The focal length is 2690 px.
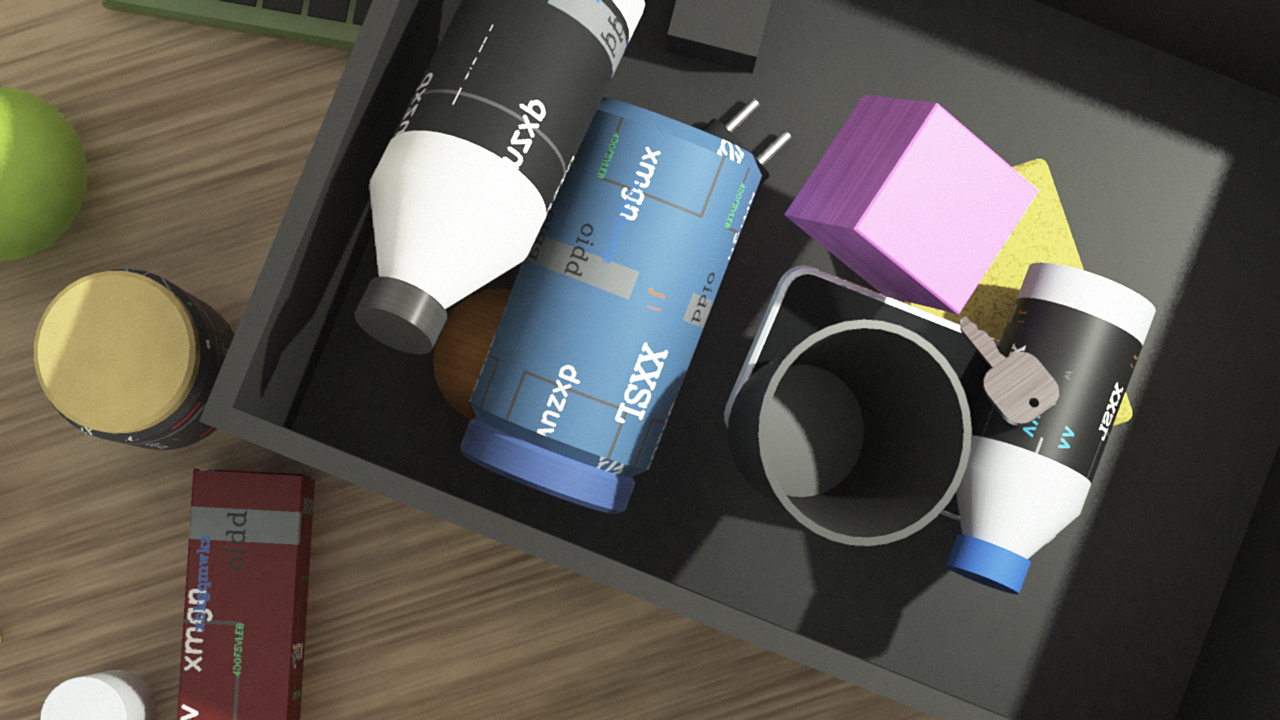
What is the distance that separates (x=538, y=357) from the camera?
994mm

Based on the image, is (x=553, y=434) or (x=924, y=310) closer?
(x=553, y=434)

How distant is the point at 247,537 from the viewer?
1074 millimetres

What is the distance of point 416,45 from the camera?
103.9 centimetres

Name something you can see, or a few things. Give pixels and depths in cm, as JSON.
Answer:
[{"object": "bottle", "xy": [1061, 443], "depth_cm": 102.2}, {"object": "block", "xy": [912, 202], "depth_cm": 98.3}]

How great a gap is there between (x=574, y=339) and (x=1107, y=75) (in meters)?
0.28

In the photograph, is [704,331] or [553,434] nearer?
[553,434]

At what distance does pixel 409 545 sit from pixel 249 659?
86 millimetres

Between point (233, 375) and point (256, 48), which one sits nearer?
point (233, 375)

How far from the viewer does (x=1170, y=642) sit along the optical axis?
1.11 metres

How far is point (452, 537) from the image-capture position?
1.11 meters

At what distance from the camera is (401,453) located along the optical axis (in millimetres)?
1114

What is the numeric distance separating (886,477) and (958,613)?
117 mm

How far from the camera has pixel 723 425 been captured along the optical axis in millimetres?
1116

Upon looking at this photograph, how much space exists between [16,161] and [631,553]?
29.4 cm

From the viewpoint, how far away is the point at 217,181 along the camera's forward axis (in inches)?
44.30

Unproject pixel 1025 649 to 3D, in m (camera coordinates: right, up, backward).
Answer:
(0.159, -0.119, -1.110)

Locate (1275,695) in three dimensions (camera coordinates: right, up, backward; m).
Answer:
(0.227, -0.120, -0.963)
